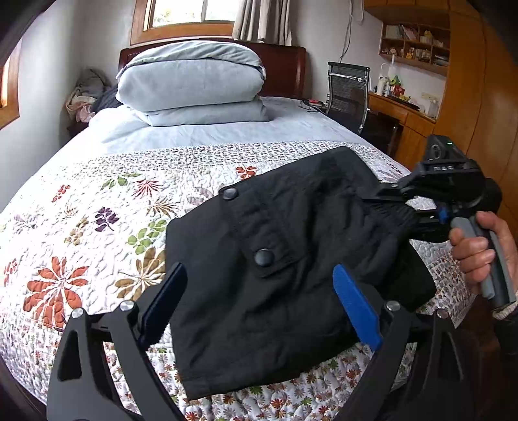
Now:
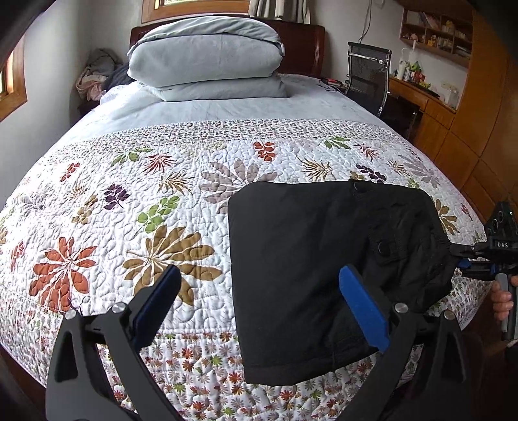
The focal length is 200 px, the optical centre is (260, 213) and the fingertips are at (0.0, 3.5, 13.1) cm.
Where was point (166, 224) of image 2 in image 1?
[154, 246]
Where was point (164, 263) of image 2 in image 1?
[154, 283]
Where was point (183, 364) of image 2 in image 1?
[175, 376]
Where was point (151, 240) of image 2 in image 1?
[141, 261]
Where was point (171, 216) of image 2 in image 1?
[159, 239]
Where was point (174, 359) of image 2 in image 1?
[166, 372]
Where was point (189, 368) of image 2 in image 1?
[181, 380]
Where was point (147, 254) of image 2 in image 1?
[137, 274]
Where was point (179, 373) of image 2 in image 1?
[172, 385]
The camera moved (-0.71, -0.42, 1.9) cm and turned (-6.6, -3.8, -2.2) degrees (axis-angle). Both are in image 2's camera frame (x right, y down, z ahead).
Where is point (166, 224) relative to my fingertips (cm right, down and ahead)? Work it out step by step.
In image 1: (154, 246)
Lens distortion: too large to triangulate
Estimated depth ≈ 29.9 cm
Right of the camera ≈ -15.3 cm
Down from the camera ≈ 1.8 cm
From the fingertips = (right, down, depth) - fingertips = (-15.3, 1.8, 29.9) - (0.0, 3.5, 13.1) = (-15.3, -1.7, 16.8) cm
Would closing now pinch that exact spot? no
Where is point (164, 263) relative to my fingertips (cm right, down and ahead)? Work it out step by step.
In image 1: (154, 283)
Lens distortion: too large to triangulate
Estimated depth ≈ 24.7 cm
Right of the camera ≈ -13.2 cm
Down from the camera ≈ 6.9 cm
From the fingertips = (right, down, depth) - fingertips = (-13.2, 6.9, 24.7) - (0.0, 3.5, 13.1) = (-13.2, 3.4, 11.6) cm
Would closing now pinch that exact spot? no
